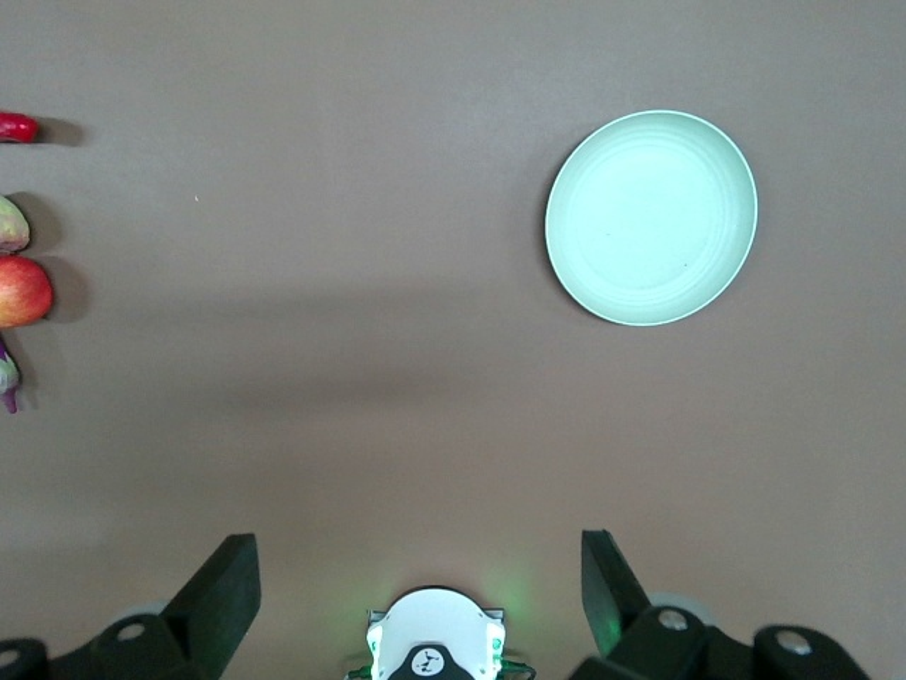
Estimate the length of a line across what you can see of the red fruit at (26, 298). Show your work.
Physical size ≈ 7.2 cm
Edge pixels: (26, 258), (26, 323)
Apparent size = 323 − 258 = 65 px
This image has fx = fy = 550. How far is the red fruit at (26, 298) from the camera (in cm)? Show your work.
Depth = focal length × physical size / apparent size = 550 × 7.2 / 65 = 60.9 cm
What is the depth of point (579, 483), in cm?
68.8
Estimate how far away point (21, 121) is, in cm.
55.8
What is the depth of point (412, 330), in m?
0.640
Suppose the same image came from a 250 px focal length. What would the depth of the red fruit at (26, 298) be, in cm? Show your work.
Depth = focal length × physical size / apparent size = 250 × 7.2 / 65 = 27.7 cm
